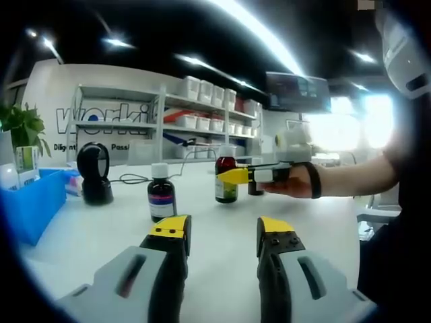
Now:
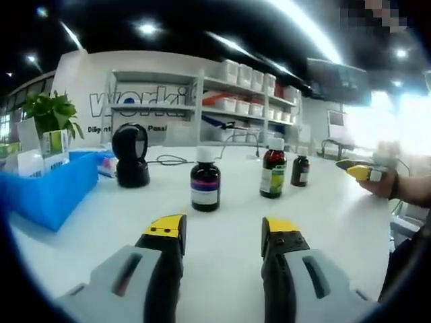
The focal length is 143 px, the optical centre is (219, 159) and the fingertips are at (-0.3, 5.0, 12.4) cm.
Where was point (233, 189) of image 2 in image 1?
[192, 202]
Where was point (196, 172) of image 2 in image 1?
[152, 187]
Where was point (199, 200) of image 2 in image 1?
[157, 213]
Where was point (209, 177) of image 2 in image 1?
[163, 191]
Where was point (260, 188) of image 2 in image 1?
[217, 199]
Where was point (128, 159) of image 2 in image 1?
[92, 177]
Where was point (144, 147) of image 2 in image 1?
[106, 166]
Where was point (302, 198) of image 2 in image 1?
[262, 205]
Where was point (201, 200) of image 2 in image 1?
[159, 214]
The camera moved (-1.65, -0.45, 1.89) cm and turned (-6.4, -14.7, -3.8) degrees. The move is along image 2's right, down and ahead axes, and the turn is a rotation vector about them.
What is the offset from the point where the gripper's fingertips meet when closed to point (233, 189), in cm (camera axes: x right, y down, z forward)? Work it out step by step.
Same point in image 1: (192, 202)
Lens distortion: small
Corrected for the turn = (192, 202) rotated by (6.4, 14.7, 3.8) degrees = (227, 184)
Disparity in x = 227 - 233 = -6 px, too small to triangulate
Depth by eye ~ 30.0 cm
Right of the camera = (x - centre x) * depth / focal length = (233 - 219) * 30.0 / 143 = 2.9 cm
Down from the camera = (y - centre y) * depth / focal length = (189 - 159) * 30.0 / 143 = 6.3 cm
From the fingertips = (right, down, depth) - fingertips = (2.9, 6.3, 30.0) - (-0.3, 5.0, 12.4) = (3.2, 1.3, 17.6) cm
Is that point where the fingertips would close? no
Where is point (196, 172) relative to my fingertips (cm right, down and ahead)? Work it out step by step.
Same point in image 1: (152, 187)
Lens distortion: small
Corrected for the turn = (152, 187) rotated by (6.4, 14.7, 3.8) degrees = (192, 166)
Disparity in y = 166 - 172 = -6 px, too small to triangulate
Depth by eye ~ 20.6 cm
Right of the camera = (x - centre x) * depth / focal length = (196 - 219) * 20.6 / 143 = -3.3 cm
Down from the camera = (y - centre y) * depth / focal length = (172 - 159) * 20.6 / 143 = 1.9 cm
From the fingertips = (right, down, depth) - fingertips = (-3.3, 1.9, 20.6) - (-0.3, 5.0, 12.4) = (-3.0, -3.1, 8.2) cm
Is that point where the fingertips would close? no
